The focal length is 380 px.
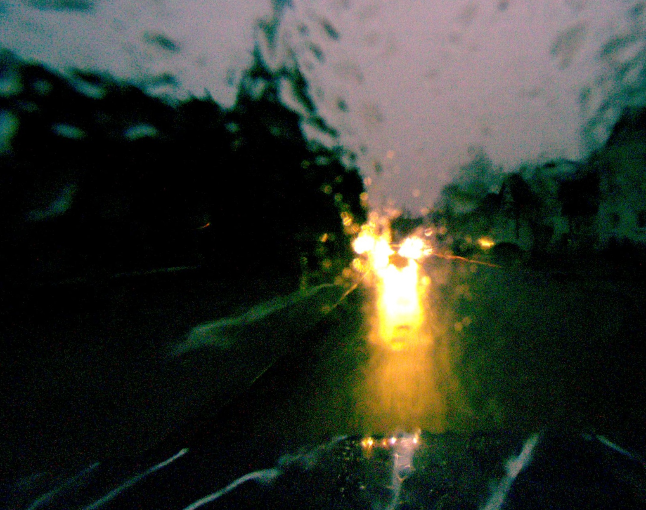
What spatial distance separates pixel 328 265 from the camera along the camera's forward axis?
20.9 m

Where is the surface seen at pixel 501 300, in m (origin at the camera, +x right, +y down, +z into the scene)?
(5.12, 1.33, 10.07)

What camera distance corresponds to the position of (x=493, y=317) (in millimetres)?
7759

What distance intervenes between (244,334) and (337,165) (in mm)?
16407

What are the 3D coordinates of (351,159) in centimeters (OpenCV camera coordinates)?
(170, -554, 2200)

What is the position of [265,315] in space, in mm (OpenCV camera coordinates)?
(-1179, 1313, 8739)

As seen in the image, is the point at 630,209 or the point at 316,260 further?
the point at 630,209

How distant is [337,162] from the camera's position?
71.1 feet

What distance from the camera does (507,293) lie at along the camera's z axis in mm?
11211

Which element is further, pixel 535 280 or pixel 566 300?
pixel 535 280

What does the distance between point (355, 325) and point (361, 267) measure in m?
14.1

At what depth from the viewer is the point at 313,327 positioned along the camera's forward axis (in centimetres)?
771

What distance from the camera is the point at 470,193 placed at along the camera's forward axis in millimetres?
40798

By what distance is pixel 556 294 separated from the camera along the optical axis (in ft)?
35.4

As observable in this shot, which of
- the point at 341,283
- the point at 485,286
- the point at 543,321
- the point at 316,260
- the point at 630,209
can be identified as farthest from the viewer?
the point at 630,209

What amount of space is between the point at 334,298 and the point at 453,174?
3516cm

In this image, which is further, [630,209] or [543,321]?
[630,209]

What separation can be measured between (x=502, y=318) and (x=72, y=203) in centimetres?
1102

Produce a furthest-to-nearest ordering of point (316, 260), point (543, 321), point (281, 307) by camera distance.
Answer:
point (316, 260) > point (281, 307) > point (543, 321)

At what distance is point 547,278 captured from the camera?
14927mm

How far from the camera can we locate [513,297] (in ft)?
35.3

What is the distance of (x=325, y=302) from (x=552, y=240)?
29.6 m

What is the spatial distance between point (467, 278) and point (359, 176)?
940 centimetres
